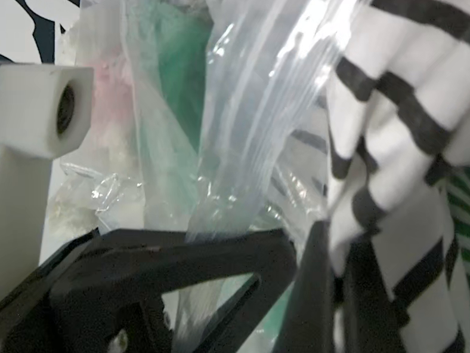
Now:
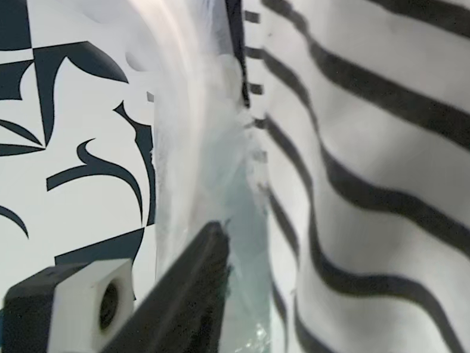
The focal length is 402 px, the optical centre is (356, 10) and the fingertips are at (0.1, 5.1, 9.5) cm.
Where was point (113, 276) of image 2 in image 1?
[73, 74]
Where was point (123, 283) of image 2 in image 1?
[83, 90]
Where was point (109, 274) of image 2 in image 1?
[69, 70]
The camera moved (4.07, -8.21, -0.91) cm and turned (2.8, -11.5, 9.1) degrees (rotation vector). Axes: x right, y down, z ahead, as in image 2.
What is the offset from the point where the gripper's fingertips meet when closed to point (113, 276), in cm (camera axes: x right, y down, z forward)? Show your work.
In image 1: (73, 74)
Lens distortion: small, but non-square pixels can throw off triangulation
Depth by eye ≈ 19.9 cm
Right of the camera ≈ -12.1 cm
Down from the camera ≈ 12.3 cm
From the fingertips = (right, down, depth) - fingertips = (-12.1, 12.3, 19.9) - (0.1, 5.1, 9.5) = (-12.2, 7.2, 10.4) cm
Is that point where the fingertips would close? no
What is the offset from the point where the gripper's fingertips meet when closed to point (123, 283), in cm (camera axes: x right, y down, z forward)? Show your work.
In image 1: (83, 90)
Lens distortion: small, but non-square pixels can throw off triangulation
Depth by eye ≈ 20.5 cm
Right of the camera ≈ -11.9 cm
Down from the camera ≈ 13.0 cm
From the fingertips = (right, down, depth) - fingertips = (-11.9, 13.0, 20.5) - (0.1, 5.1, 9.5) = (-12.0, 7.9, 11.0) cm
Is that point where the fingertips would close? no
